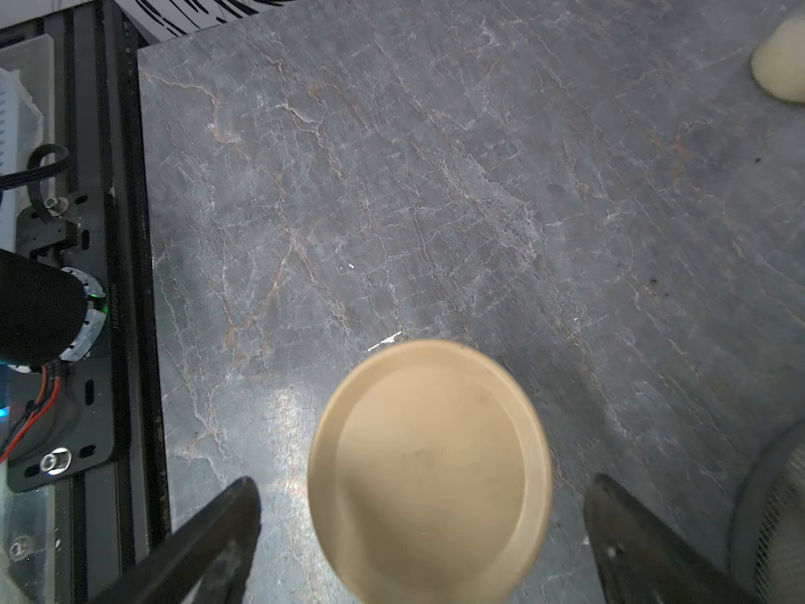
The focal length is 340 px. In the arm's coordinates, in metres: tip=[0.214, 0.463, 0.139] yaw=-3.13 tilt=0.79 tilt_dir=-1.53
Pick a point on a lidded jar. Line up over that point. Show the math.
Lidded jar: at (428, 470)
Where the gripper would land: (426, 484)
Offset right in the image ≈ 0.001 m
Offset up in the image ≈ 0.003 m
Image right, in the arm's axes = (cos(yaw), sin(yaw)) = (cos(-3.13), sin(-3.13)) = (-1.000, -0.012)
Image up, in the arm's axes = (-sin(yaw), cos(yaw)) = (0.012, -1.000)
Move = offset right × image right + offset up × image up = 0.001 × (-1.000, -0.012) + 0.003 × (0.012, -1.000) = (-0.001, -0.003) m
Target = tip + move = (0.214, 0.463) + (-0.001, -0.003) = (0.213, 0.460) m
Distance to move = √((-0.001)² + (-0.003)²) = 0.003 m
Lined up already (within 0.02 m)? 0.003 < 0.02, so yes
